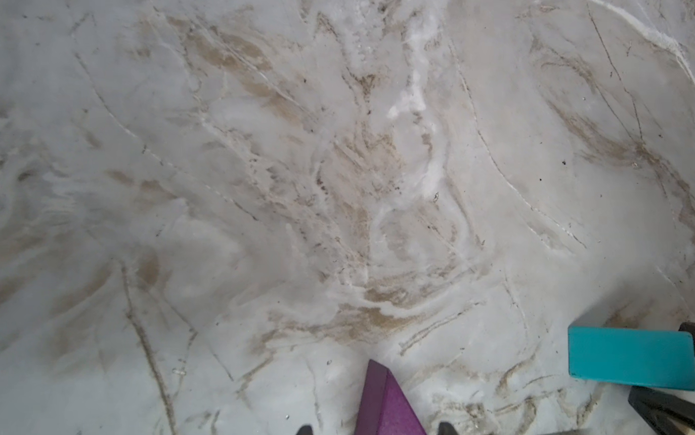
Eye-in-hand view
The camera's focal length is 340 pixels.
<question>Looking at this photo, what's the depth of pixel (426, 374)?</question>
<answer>~17.0 cm</answer>
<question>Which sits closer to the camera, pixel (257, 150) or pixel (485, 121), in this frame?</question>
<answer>Pixel (257, 150)</answer>
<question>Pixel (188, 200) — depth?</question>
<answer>~16.4 cm</answer>
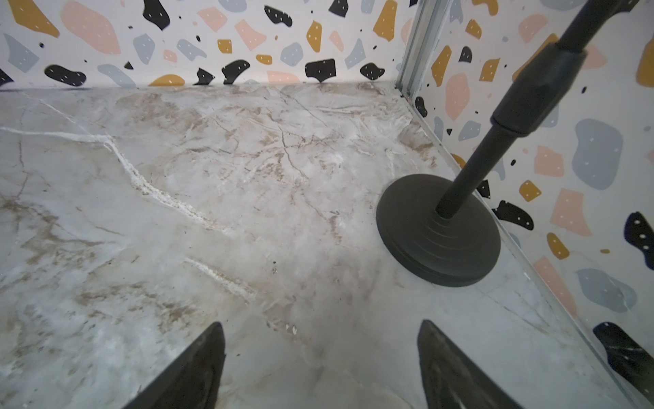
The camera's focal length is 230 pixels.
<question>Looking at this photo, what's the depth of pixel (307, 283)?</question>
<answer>~18.8 cm</answer>
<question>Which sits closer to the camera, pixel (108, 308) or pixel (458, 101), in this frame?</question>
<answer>Pixel (108, 308)</answer>
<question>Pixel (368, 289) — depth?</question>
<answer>~18.9 cm</answer>
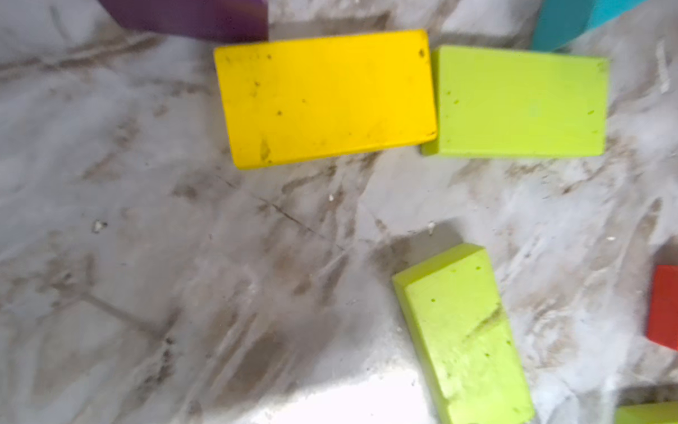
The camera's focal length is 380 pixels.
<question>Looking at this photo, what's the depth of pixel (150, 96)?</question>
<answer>~11.4 cm</answer>
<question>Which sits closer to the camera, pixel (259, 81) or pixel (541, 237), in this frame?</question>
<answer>Pixel (259, 81)</answer>
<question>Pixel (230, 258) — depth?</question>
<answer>~11.9 cm</answer>
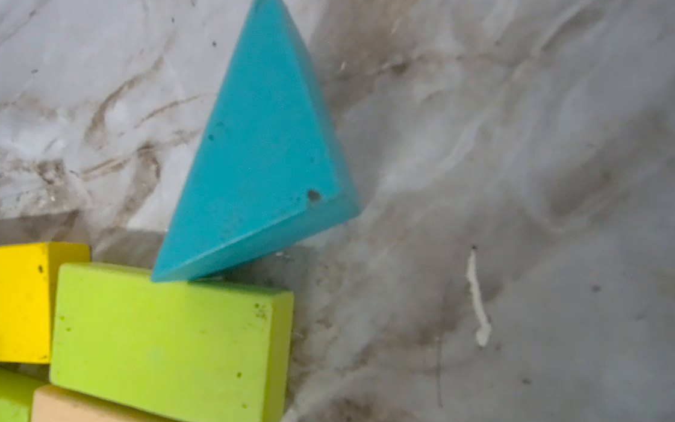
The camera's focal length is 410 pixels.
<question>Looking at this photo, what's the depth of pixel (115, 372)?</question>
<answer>~8.8 cm</answer>
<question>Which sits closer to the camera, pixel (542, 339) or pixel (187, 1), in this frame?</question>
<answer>Pixel (542, 339)</answer>
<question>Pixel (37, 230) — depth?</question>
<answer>~11.5 cm</answer>
